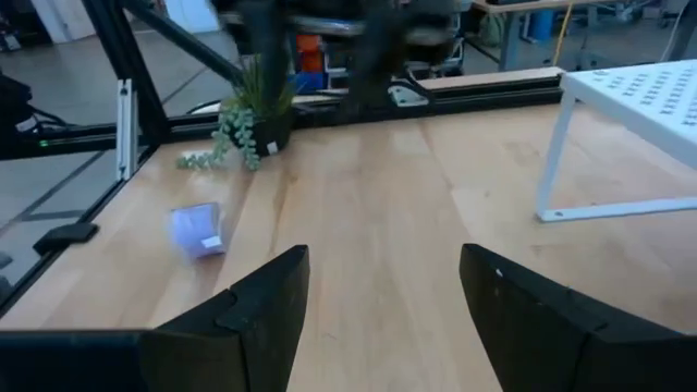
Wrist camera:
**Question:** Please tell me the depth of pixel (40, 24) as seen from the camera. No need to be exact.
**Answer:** Approximately 165 in.

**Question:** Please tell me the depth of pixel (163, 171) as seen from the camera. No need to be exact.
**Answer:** Approximately 19 in.

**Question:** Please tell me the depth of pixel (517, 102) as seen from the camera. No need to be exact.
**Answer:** Approximately 22 in.

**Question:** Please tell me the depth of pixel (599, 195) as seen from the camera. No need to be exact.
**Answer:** Approximately 14 in.

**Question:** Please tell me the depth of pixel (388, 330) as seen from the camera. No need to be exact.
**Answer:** Approximately 10 in.

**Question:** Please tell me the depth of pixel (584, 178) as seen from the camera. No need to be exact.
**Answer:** Approximately 15 in.

